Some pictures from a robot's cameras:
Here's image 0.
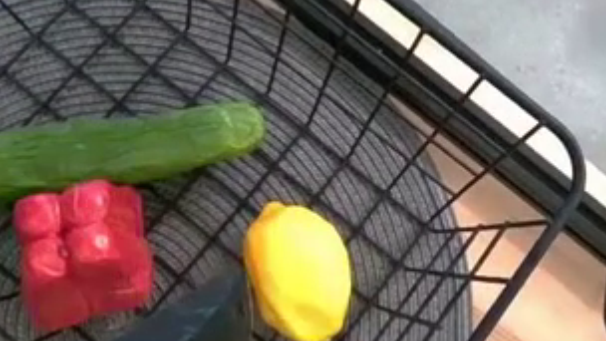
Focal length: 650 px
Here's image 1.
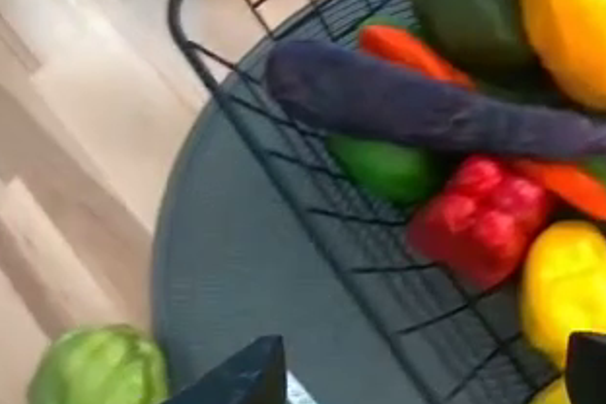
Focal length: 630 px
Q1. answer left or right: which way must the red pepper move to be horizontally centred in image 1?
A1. left

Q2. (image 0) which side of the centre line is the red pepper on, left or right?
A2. left

